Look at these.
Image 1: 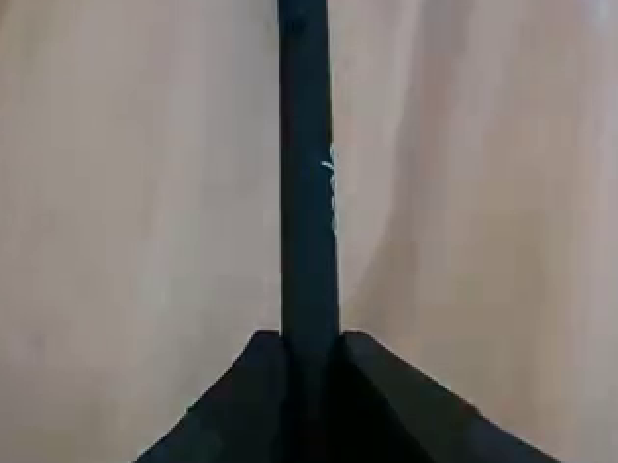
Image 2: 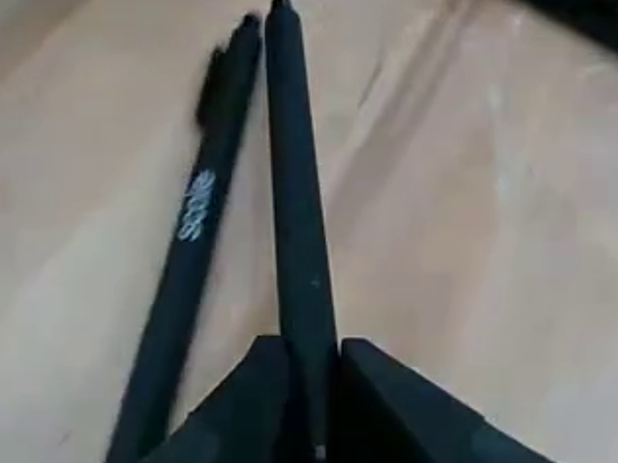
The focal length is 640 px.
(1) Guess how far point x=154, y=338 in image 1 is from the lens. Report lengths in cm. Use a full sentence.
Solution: The distance from the camera to point x=154, y=338 in image 1 is 12.3 centimeters.
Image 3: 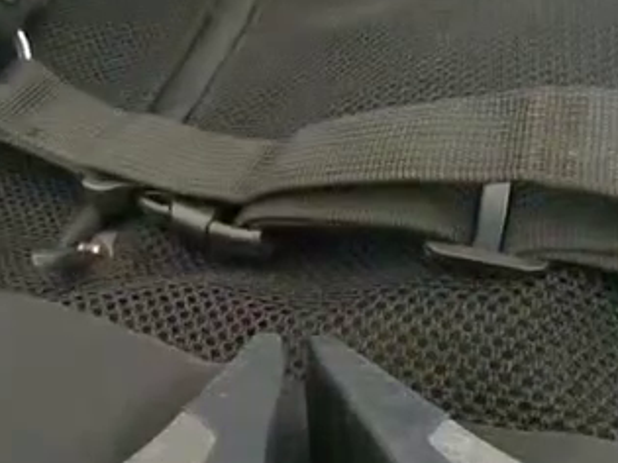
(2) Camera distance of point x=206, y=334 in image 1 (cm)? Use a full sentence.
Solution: Point x=206, y=334 in image 1 has a depth from the camera of 12.4 centimeters.
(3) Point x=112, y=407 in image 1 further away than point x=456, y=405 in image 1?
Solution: Yes
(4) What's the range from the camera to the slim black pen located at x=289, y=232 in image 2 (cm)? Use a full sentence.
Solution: The distance from the camera to the slim black pen located at x=289, y=232 in image 2 is 12.6 centimeters.
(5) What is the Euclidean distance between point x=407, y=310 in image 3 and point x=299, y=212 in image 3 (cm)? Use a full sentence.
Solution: As the crow flies, point x=407, y=310 in image 3 to point x=299, y=212 in image 3 is 3.4 centimeters.
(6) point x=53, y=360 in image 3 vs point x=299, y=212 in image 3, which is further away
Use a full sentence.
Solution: From the camera's viewpoint, the farther of point x=53, y=360 in image 3 and point x=299, y=212 in image 3 is point x=299, y=212 in image 3.
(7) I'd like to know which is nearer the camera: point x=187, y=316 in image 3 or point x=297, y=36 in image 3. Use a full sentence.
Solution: Comparing point x=187, y=316 in image 3 and point x=297, y=36 in image 3, the smaller distance from the camera belongs to point x=187, y=316 in image 3.
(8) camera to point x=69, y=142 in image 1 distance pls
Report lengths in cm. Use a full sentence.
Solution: Point x=69, y=142 in image 1 appears at a camera distance of 13.2 centimeters.
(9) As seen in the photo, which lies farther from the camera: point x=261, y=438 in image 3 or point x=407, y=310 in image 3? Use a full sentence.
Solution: Given point x=261, y=438 in image 3 and point x=407, y=310 in image 3, the farther one from the lens is point x=407, y=310 in image 3.
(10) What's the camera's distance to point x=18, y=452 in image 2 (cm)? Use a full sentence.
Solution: From the lens, point x=18, y=452 in image 2 is about 10.9 centimeters away.
